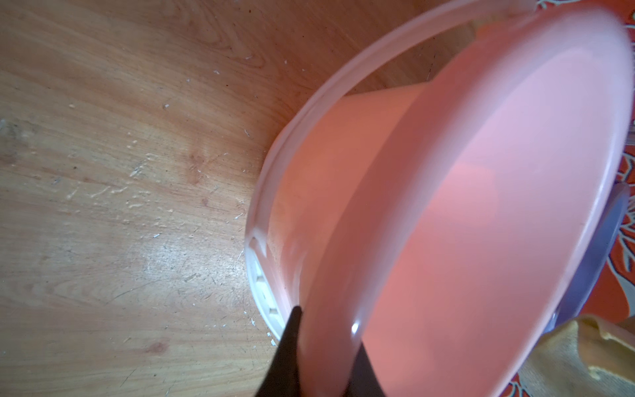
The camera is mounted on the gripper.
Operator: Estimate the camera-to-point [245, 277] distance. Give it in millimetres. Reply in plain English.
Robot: Point [245, 277] is at a depth of 242 mm.
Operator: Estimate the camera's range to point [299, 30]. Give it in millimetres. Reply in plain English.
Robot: The estimated depth of point [299, 30] from the camera is 205 mm.
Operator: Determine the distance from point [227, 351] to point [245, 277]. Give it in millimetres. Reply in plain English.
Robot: A straight line from point [227, 351] to point [245, 277] would be 90 mm long.
